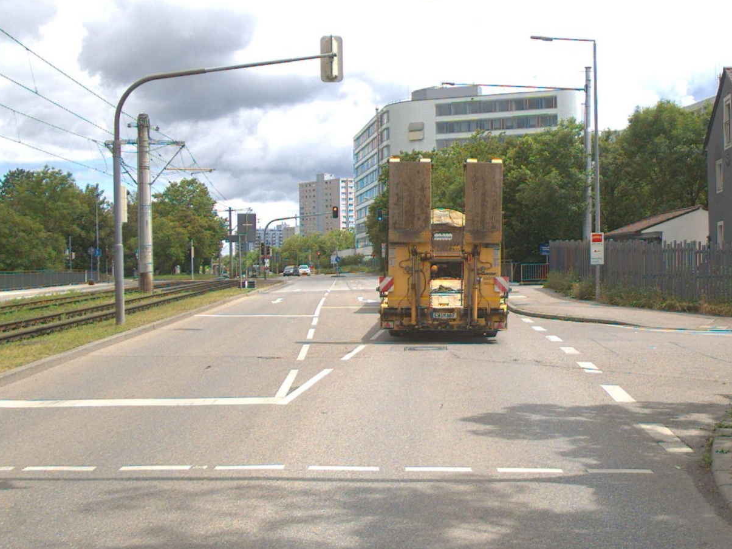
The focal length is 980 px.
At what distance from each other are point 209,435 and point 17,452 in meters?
1.58

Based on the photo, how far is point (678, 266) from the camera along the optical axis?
1120 inches

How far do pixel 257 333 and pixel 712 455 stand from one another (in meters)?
14.8

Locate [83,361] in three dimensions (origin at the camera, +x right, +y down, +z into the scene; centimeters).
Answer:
(-432, 126, 1546)

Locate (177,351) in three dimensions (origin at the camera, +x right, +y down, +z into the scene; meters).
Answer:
(-3.20, 1.26, 17.09)

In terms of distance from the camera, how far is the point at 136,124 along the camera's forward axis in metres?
49.3

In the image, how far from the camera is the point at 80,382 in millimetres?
12891

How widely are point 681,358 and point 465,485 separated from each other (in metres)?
10.5

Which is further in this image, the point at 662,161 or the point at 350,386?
the point at 662,161

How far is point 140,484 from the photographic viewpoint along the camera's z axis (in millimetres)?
7024

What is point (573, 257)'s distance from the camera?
36.5 metres

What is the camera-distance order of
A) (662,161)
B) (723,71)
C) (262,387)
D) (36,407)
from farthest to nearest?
(662,161) → (723,71) → (262,387) → (36,407)

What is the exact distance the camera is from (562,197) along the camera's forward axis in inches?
2045

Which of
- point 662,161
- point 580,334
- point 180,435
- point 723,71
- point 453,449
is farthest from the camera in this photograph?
point 662,161

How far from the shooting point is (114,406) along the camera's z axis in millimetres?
10643

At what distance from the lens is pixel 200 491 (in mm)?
6652

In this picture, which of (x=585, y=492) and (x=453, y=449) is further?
(x=453, y=449)

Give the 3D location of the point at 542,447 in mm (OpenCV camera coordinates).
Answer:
(1478, 1382, 8166)

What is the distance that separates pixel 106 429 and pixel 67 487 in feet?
7.38

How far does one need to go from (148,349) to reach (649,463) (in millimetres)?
11712

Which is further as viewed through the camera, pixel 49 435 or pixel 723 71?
pixel 723 71

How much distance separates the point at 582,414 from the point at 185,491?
4.80 metres

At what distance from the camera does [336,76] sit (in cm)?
2301
